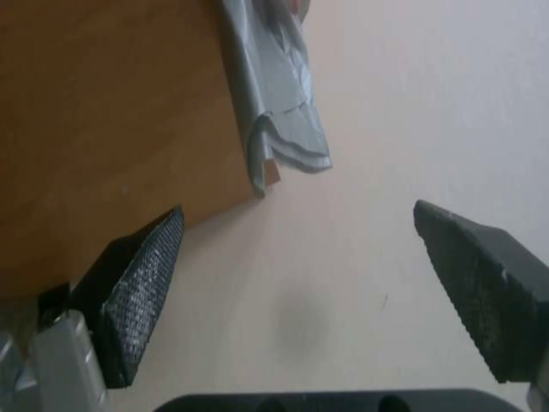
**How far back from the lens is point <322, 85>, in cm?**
about 45.9 cm

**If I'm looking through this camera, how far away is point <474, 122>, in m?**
about 0.410 m

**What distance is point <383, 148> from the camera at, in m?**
about 0.427 m

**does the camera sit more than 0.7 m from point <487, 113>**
nope

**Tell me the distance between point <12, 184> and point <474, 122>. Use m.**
about 0.566 m

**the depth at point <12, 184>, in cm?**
about 24.6 cm

